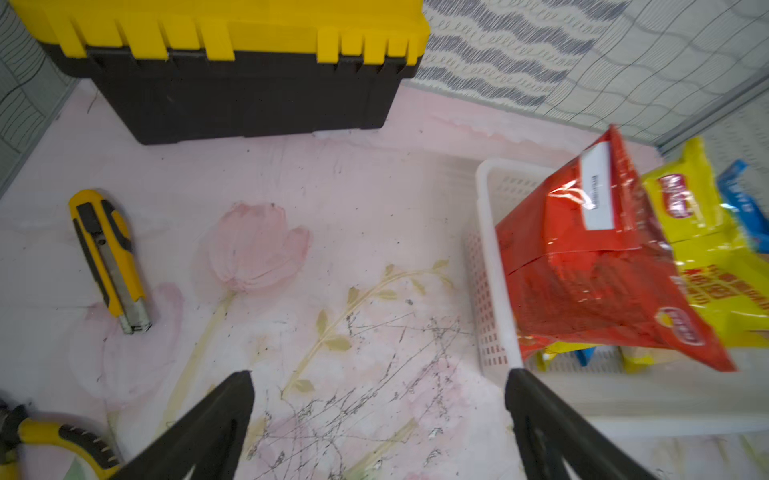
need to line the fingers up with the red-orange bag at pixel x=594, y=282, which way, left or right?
Right, judging by the image.

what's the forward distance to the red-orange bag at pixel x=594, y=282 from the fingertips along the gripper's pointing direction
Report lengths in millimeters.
I'd say 99 mm.

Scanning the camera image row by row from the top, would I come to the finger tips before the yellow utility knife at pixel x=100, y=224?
No.

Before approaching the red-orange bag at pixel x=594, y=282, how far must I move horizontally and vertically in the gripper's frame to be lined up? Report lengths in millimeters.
Move 157 mm right and 31 mm down.

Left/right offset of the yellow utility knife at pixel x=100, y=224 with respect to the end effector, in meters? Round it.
About 0.28 m left.

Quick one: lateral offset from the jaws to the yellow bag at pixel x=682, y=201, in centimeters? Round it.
Maybe 28 cm right.

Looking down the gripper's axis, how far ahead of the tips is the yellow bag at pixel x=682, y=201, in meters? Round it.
0.17 m or so.

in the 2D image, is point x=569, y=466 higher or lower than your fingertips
In the 2D image, point x=569, y=466 appears lower than the fingertips.

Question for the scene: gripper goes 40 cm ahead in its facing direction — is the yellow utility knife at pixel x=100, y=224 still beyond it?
no

